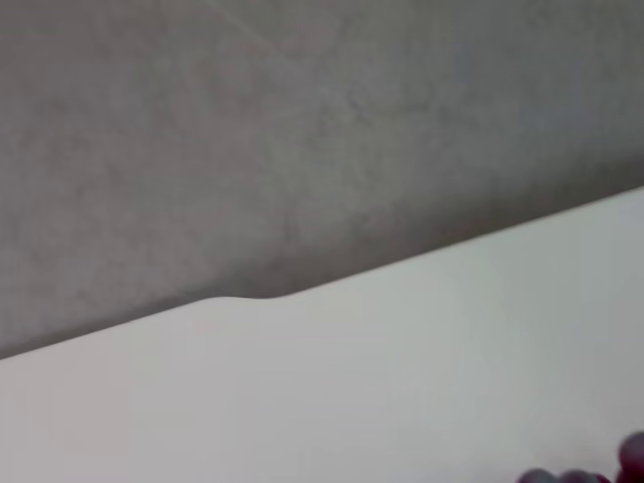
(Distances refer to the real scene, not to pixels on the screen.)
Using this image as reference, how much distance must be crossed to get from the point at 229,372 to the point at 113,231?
12.4 centimetres

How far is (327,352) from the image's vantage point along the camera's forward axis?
0.382 m

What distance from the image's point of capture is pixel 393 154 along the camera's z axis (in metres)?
0.442

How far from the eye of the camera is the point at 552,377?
0.337m

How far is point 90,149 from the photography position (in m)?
0.382

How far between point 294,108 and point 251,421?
0.199m

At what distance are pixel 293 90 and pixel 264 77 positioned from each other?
0.069ft

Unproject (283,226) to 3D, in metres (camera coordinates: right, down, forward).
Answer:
(-0.023, -0.013, 0.446)

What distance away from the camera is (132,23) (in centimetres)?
35.4

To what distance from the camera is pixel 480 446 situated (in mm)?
310

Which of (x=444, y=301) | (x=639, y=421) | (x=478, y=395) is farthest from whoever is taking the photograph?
(x=444, y=301)

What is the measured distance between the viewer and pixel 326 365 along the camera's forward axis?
1.225 ft

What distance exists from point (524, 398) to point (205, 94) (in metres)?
0.258

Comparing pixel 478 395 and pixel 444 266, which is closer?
pixel 478 395

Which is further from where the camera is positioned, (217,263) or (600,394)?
(217,263)

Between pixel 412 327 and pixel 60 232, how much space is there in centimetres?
23.5

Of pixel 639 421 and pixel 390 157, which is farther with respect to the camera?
pixel 390 157

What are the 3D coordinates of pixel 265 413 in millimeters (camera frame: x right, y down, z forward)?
(-29, 96, 350)

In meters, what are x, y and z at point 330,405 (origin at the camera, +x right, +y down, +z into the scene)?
(0.009, 0.091, 0.347)

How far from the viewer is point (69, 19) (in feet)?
1.129

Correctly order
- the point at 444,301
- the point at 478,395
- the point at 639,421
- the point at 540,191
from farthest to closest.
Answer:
the point at 540,191
the point at 444,301
the point at 478,395
the point at 639,421

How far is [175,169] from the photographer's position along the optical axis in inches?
15.87

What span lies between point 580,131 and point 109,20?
0.346 m
